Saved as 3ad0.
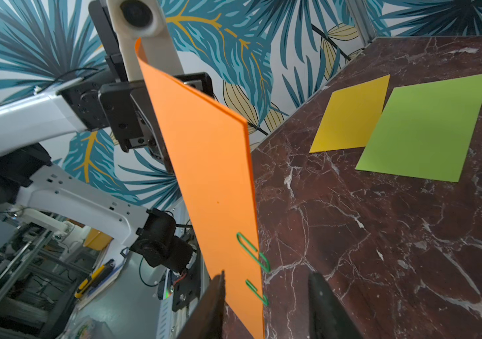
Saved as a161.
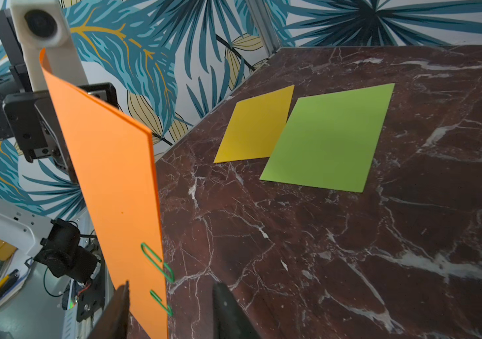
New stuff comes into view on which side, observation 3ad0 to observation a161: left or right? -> Right.
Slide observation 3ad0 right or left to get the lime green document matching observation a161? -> Left.
